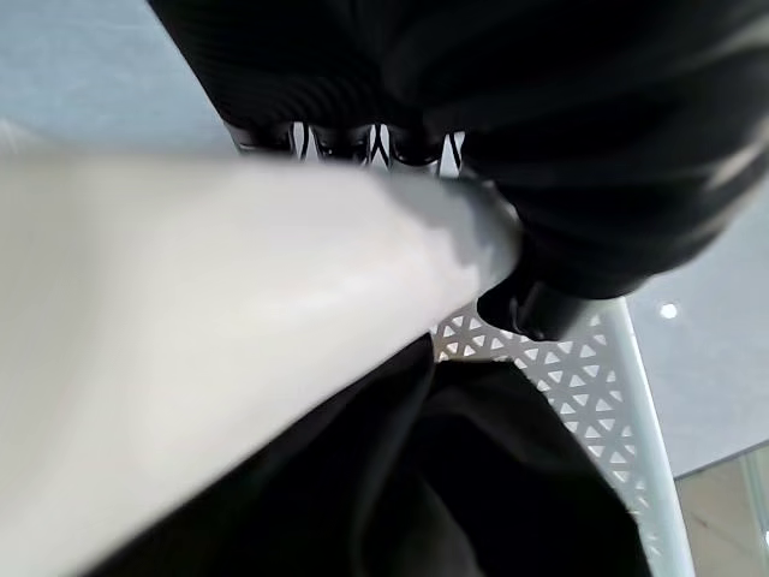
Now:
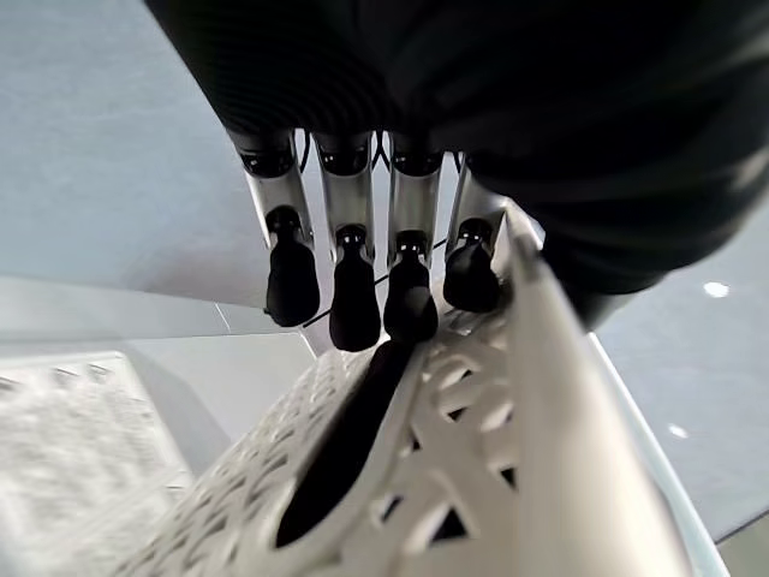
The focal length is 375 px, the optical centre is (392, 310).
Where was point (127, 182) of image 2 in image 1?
[152, 97]
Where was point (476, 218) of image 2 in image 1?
moved
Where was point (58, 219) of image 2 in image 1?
[78, 119]
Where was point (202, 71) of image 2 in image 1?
on the gripper
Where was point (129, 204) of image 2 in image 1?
[150, 120]
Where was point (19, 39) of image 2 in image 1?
out of view
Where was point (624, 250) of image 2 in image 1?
on the gripper
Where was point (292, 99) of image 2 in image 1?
on the gripper
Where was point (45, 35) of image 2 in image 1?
out of view
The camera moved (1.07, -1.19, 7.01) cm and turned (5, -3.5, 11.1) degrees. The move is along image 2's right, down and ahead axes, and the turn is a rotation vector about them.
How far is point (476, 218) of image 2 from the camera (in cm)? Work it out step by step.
In image 1: it moved, so can't triangulate
Depth ≈ 12.2 cm
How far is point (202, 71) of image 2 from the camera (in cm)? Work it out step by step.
In image 1: it moves with the camera, so can't triangulate
Depth ≈ 7.0 cm
